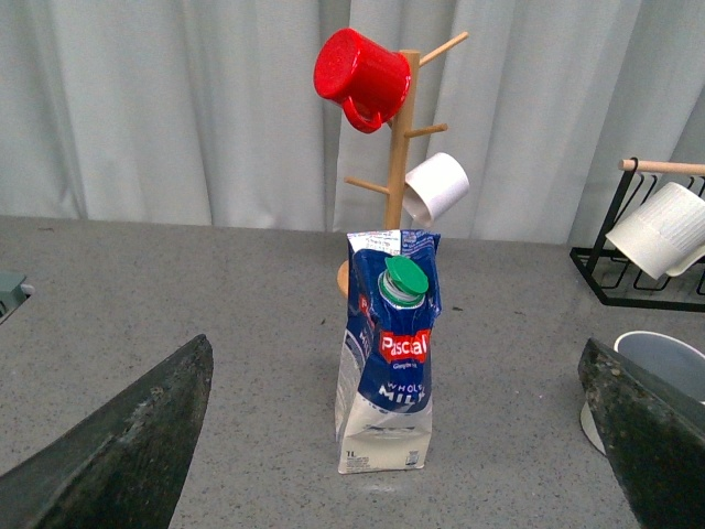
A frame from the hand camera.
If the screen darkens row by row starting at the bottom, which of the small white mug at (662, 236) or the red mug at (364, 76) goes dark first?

The small white mug

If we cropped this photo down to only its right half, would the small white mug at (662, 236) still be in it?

Yes

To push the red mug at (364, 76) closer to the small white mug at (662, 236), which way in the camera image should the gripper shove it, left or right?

Right

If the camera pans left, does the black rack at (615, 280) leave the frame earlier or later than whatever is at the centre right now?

Earlier

